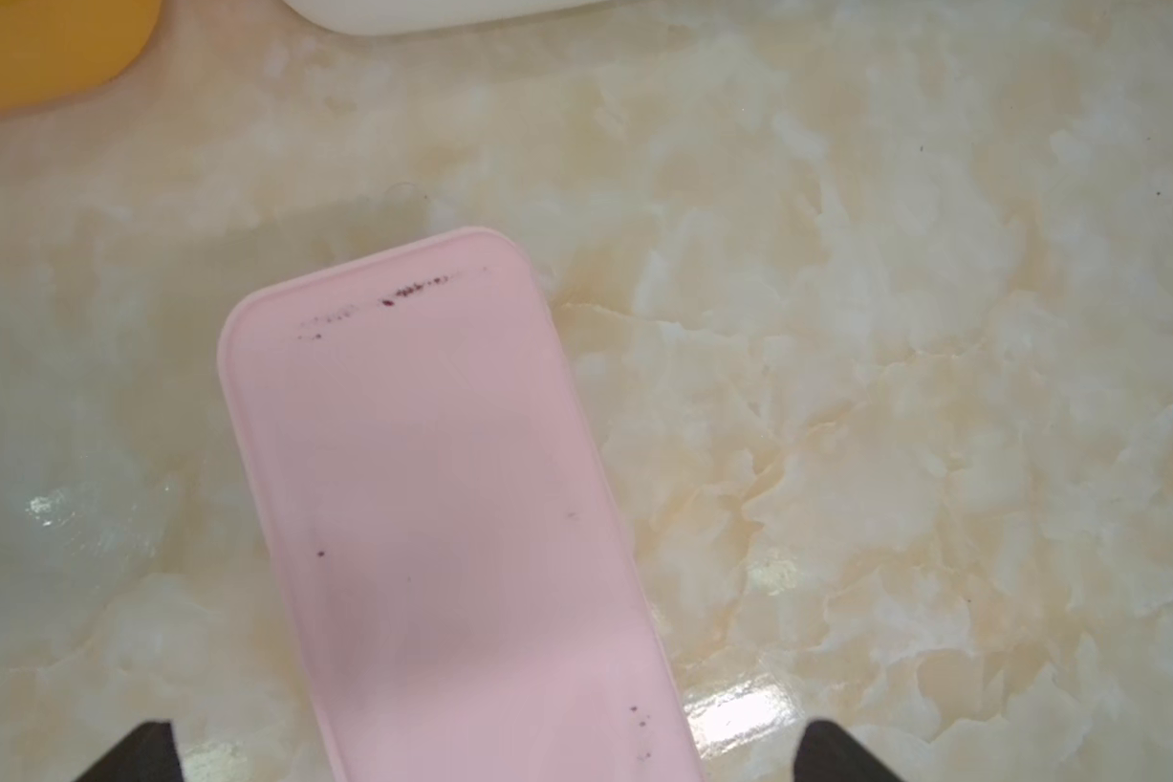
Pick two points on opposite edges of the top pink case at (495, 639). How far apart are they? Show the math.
Physical size ≈ 8.7 cm
Edge pixels: (312, 697), (644, 592)
Size in pixels = √((644 − 312)² + (697 − 592)²) = 348 px
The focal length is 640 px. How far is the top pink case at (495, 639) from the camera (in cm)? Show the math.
Depth = focal length × physical size / size in pixels = 640 × 8.7 / 348 = 16.0 cm
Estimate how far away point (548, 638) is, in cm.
16.4
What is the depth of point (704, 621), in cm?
23.1
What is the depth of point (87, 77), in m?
0.209
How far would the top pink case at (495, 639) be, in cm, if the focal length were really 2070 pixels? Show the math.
Depth = focal length × physical size / size in pixels = 2070 × 8.7 / 348 = 51.8 cm
